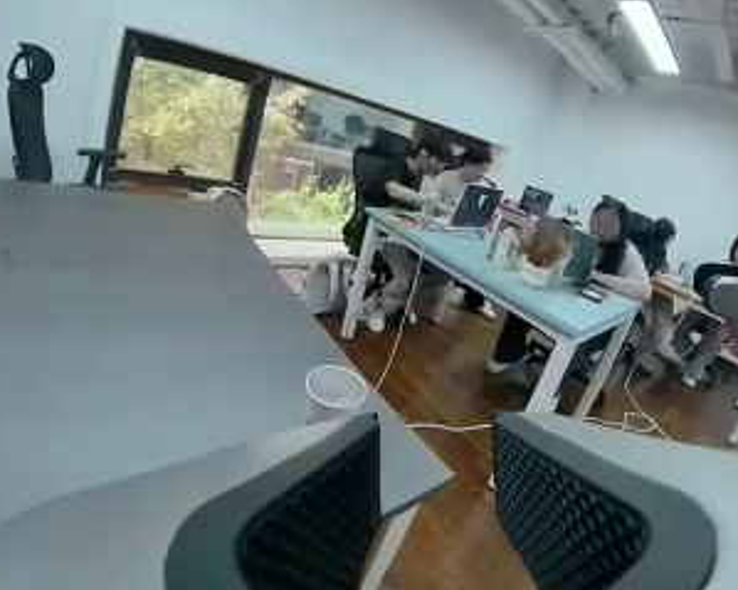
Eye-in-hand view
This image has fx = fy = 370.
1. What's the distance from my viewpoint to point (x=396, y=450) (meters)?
It's roughly 0.50 metres from the lens.
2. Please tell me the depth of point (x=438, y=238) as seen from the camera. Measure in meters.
Estimated at 1.61 metres.
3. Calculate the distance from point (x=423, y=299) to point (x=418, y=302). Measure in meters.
Around 0.04 metres.
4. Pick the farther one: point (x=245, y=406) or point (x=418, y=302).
The farther one is point (x=418, y=302).
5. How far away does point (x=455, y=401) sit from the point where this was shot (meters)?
Depth: 1.82 metres.
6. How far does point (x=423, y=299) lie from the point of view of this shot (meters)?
It's about 2.36 metres away.
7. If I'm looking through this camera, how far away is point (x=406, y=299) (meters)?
Close to 2.20 metres.
